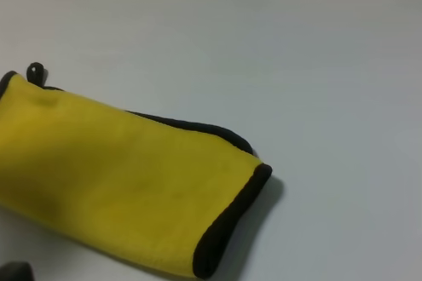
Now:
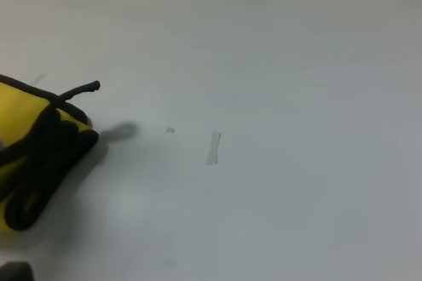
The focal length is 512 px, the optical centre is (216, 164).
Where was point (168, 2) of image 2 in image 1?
[167, 2]
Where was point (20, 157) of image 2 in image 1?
moved
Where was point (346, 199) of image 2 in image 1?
[346, 200]
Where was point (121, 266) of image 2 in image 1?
[120, 266]
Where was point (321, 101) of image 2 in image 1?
[321, 101]
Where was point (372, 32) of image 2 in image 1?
[372, 33]
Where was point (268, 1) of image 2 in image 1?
[268, 1]
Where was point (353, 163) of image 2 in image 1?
[353, 164]
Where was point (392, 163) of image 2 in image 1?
[392, 163]
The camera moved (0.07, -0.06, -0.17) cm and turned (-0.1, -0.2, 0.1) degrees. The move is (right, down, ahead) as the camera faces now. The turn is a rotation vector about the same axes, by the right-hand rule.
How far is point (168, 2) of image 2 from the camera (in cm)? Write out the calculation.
Same point in image 1: (167, 2)
Lens distortion: small
With the camera's turn undone = (167, 2) rotated by (0.1, 0.2, -0.1) degrees = (168, 1)
Shift in y = 1 - 2 = -1 px, too small to triangulate
Depth by eye: about 59.5 cm
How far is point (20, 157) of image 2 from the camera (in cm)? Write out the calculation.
Same point in image 1: it moved, so can't triangulate
Depth by eye: about 36.6 cm
